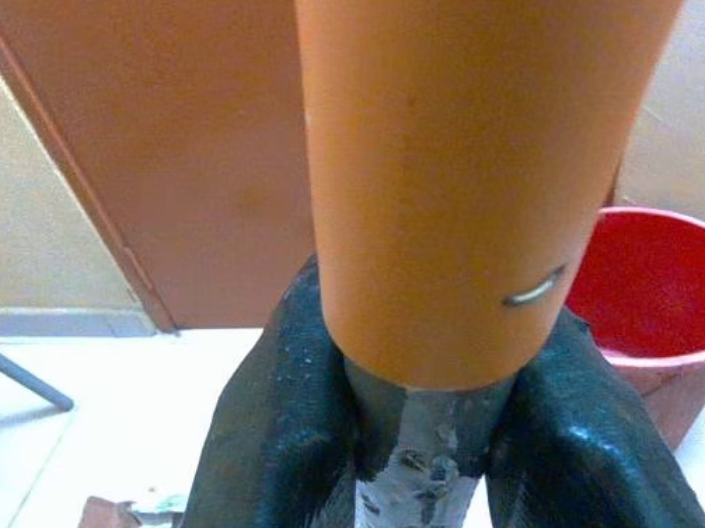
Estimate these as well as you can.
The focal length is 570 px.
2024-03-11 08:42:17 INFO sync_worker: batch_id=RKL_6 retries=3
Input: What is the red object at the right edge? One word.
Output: Bucket
Input: Determine the distance from the spot at [468, 119] to the point at [459, 420]. Use a full sentence.
Output: The estimated distance from the point at [459, 420] to the spot at [468, 119] is 3.4 centimetres.
Input: distance from camera to the point at [149, 252]? Use a full sentence.
Output: The z-distance from the camera to the point at [149, 252] is 100.0 centimetres.
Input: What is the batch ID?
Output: The batch ID is RKL_6.
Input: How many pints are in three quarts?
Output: There are six pints in three quarts.
Input: depth from camera for the spot at [468, 119]
Tell me briefly.
Output: The depth of the spot at [468, 119] is 4.7 centimetres.
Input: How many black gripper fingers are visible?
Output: There are two black gripper fingers visible.
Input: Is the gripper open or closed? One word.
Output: Closed
Input: Estimate depth: the point at [83, 264]. Use a full sentence.
Output: The point at [83, 264] has a depth from the camera of 104.9 centimetres.
